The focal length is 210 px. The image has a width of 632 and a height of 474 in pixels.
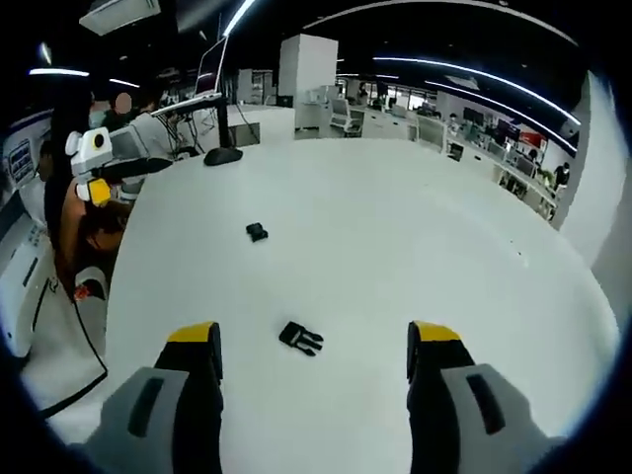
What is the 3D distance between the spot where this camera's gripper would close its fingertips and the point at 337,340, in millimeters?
43

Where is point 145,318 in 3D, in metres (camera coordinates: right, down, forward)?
(-0.167, 0.081, 0.141)

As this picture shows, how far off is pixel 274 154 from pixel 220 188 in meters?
0.225

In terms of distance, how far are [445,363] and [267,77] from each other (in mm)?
5917

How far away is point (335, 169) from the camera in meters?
0.460

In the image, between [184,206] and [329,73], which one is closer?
[184,206]

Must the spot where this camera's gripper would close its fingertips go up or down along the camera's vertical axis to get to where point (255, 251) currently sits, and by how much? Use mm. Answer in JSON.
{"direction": "up", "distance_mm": 38}

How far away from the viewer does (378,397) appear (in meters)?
0.116

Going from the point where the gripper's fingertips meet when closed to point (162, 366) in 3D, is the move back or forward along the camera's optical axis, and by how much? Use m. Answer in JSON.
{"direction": "back", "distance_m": 0.072}

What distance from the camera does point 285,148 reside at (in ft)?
1.914

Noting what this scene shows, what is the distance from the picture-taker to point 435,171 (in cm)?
57.1

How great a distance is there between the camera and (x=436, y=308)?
182 mm

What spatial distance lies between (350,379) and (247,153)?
0.569m

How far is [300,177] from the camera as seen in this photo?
0.408m

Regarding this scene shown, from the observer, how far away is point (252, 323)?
0.162 metres

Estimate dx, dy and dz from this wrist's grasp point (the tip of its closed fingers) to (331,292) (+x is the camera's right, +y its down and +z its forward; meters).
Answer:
(0.004, -0.001, 0.068)

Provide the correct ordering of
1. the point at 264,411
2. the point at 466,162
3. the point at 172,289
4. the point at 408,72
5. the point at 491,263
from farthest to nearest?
the point at 408,72
the point at 466,162
the point at 491,263
the point at 172,289
the point at 264,411

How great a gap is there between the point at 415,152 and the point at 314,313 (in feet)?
2.680

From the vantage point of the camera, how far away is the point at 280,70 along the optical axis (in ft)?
12.861

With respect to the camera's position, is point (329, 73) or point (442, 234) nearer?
point (442, 234)

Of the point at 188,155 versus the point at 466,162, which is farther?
the point at 466,162

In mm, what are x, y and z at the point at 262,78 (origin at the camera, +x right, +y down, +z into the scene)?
(-1364, -4049, 4078)

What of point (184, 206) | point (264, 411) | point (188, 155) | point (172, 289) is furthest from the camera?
point (188, 155)

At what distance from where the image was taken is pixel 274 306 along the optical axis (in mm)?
179

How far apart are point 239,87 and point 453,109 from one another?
574.0cm

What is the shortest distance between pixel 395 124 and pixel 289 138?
141.8 cm

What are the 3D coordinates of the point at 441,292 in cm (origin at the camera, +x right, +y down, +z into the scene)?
(14.4, 6.4, 19.9)
